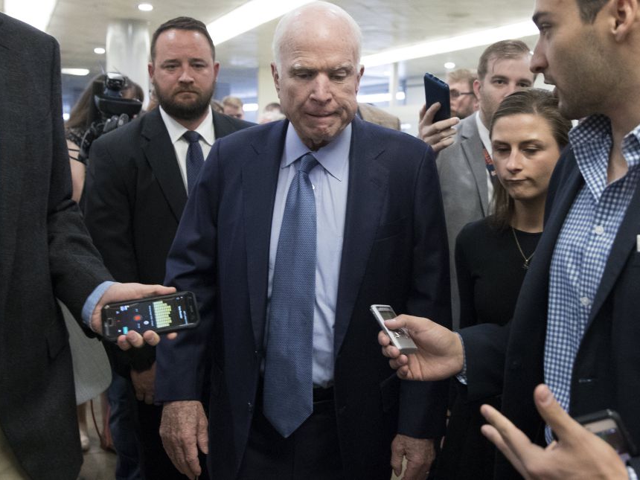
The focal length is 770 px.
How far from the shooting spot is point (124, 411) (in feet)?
12.7

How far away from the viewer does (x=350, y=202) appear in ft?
7.13

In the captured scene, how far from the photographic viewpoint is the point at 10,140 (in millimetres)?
1794

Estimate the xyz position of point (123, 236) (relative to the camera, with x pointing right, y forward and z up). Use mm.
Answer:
(-790, 3119, 15)

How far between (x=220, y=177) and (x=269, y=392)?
0.66 meters

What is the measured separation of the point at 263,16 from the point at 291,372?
10947mm

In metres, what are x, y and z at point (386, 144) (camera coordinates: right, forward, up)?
(0.20, 2.29, 0.29)

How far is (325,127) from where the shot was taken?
220cm

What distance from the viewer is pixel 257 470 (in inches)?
85.8

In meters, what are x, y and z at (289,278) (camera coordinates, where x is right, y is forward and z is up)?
(-0.09, 2.14, -0.11)

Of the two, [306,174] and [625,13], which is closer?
[625,13]

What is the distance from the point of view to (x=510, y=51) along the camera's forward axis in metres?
3.54

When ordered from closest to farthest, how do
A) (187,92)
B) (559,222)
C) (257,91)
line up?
(559,222), (187,92), (257,91)

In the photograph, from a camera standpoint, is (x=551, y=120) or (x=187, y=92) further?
(x=187, y=92)

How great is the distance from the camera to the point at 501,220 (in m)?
2.54

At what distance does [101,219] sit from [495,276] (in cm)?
161

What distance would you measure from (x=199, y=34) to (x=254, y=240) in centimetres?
169

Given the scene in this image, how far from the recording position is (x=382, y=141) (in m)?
2.30

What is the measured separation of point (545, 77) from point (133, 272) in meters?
2.05

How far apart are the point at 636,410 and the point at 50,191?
1.47 metres

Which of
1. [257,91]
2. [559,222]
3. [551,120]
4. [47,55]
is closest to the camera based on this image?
[559,222]

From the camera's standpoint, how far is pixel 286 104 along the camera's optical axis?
2.26 meters

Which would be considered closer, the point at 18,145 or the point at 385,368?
the point at 18,145
